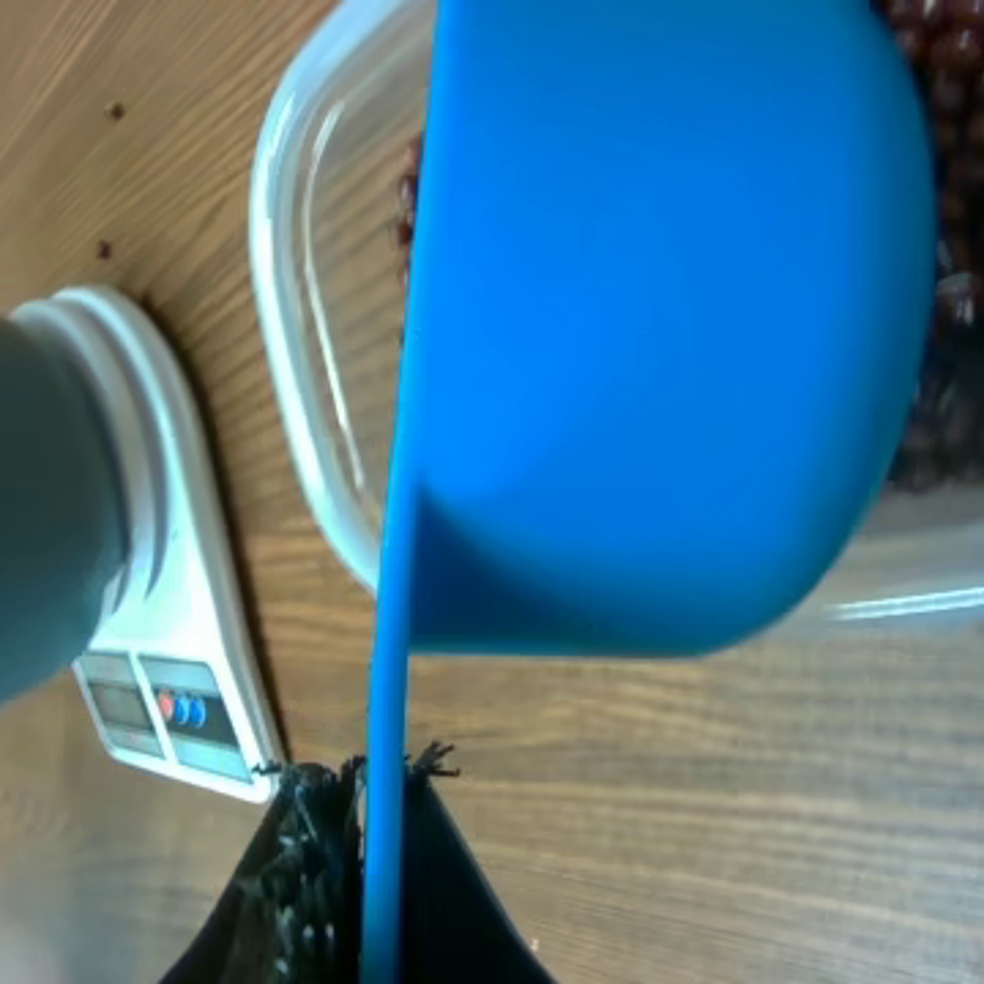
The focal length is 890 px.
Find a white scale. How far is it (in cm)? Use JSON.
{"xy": [165, 671], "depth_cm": 37.5}
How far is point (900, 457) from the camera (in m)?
0.129
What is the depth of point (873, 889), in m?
0.190
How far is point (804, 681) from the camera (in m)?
0.193
